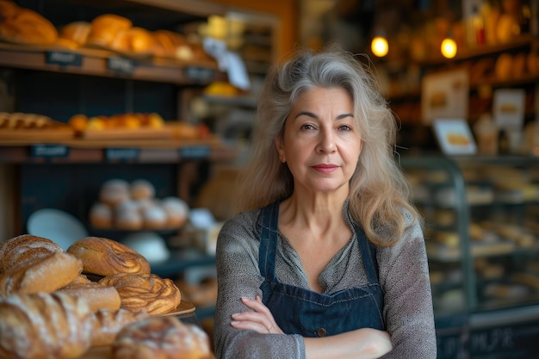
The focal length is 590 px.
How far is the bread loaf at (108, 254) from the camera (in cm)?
120.9
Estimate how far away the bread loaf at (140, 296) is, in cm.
106.2
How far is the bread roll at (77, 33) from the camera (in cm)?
300.6
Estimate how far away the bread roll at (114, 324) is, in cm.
83.2
